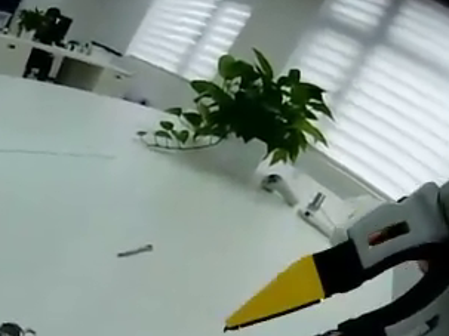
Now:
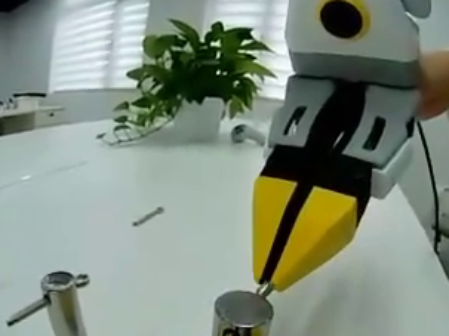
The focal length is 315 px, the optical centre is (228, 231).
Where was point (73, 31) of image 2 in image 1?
[171, 8]
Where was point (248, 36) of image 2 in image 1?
[318, 96]
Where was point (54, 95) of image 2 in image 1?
[128, 59]
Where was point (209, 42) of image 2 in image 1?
[281, 85]
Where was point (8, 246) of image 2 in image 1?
[4, 225]
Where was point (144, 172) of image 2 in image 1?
[161, 193]
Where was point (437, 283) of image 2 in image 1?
out of view
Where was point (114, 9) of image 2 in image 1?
[217, 5]
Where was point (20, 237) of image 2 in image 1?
[17, 220]
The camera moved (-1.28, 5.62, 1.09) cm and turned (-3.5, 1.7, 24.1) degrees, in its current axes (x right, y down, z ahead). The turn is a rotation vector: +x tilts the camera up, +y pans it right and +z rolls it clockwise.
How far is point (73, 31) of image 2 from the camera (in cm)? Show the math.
Same point in image 1: (171, 8)
Lens distortion: too large to triangulate
Depth ≈ 302.0 cm
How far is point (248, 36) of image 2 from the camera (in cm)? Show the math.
Same point in image 1: (318, 96)
Lens distortion: too large to triangulate
Depth ≈ 74.7 cm
